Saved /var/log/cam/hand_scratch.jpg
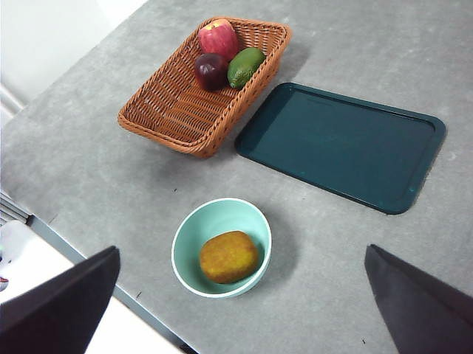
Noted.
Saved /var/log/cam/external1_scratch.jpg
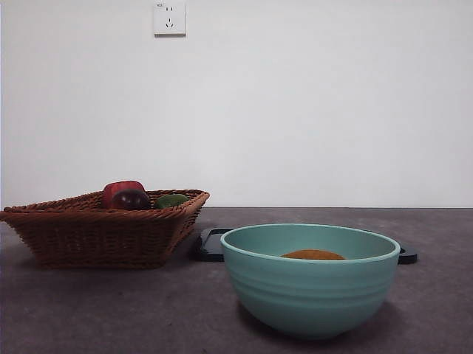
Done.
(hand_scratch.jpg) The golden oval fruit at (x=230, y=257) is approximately 6.9 centimetres in width.
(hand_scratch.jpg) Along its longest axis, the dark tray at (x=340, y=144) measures 26.9 centimetres.
